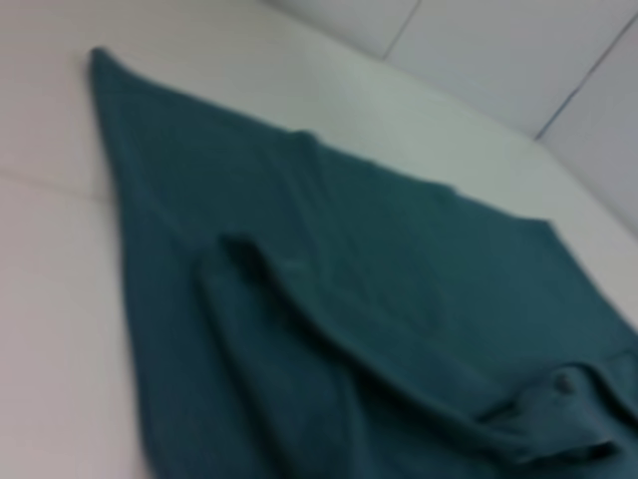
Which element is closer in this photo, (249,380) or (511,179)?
(249,380)

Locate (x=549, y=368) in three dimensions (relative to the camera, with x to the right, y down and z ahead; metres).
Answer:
(0.170, 0.090, 0.440)

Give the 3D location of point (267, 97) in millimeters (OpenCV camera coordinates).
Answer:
(-42, -136, 564)

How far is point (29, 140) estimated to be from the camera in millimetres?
323

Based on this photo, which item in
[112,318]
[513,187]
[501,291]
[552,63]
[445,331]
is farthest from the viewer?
[552,63]

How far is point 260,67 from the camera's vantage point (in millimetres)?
622

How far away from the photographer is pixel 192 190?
0.368 metres

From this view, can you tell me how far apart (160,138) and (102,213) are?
0.102m

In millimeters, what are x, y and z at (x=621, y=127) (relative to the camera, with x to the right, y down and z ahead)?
(516, -195, 1025)

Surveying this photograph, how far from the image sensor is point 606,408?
430mm

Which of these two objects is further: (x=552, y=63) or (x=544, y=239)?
(x=552, y=63)

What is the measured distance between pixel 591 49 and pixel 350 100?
0.590 m

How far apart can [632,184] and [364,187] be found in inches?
26.49

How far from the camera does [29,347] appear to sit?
0.744 feet

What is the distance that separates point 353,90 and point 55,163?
1.592 feet

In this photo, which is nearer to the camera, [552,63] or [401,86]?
[401,86]

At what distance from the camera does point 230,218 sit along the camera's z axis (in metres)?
0.367

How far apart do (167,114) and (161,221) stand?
0.127 metres

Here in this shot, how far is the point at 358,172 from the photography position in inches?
21.19

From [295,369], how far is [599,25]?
3.256 ft

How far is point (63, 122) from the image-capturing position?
13.87 inches

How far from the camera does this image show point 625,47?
103.9 cm

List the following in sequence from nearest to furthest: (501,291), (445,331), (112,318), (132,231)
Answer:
(112,318)
(132,231)
(445,331)
(501,291)
